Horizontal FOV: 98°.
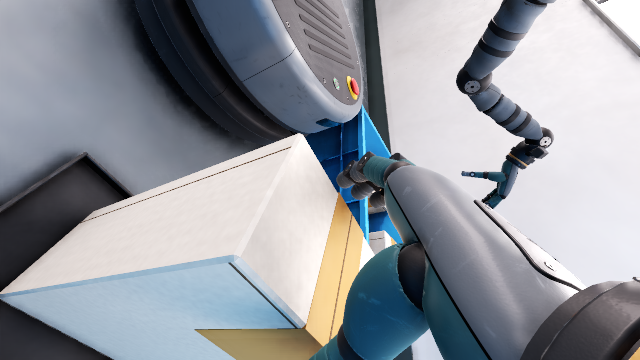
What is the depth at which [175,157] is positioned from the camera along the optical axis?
426 mm

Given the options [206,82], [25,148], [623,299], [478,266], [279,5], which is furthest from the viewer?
[206,82]

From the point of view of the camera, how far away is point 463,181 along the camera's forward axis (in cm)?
107.7

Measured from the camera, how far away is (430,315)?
8.0 centimetres

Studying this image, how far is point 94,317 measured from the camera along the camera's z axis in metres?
0.20

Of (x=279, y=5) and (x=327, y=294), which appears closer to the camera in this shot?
(x=327, y=294)

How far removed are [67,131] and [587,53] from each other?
1.59 m

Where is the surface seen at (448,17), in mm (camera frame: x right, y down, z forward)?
(748, -946, 1640)

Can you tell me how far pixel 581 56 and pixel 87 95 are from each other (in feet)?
5.09

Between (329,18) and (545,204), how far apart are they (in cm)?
88.0

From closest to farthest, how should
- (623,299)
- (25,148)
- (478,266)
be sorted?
(623,299), (478,266), (25,148)

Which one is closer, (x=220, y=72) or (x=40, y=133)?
(x=40, y=133)

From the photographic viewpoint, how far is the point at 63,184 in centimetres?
29.7

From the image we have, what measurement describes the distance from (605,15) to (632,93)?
1.326ft

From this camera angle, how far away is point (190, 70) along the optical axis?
0.40 meters

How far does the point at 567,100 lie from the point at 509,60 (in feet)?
1.10

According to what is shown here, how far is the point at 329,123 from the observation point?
0.50 meters

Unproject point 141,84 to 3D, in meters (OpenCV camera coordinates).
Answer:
(-0.258, -0.138, 0.407)

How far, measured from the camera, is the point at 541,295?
66 mm

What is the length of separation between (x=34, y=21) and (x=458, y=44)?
165.6cm

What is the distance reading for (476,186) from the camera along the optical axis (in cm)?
104.2

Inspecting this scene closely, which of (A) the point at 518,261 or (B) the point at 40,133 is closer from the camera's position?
(A) the point at 518,261

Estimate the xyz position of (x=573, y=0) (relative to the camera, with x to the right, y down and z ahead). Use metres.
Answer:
(1.129, -0.799, 1.255)
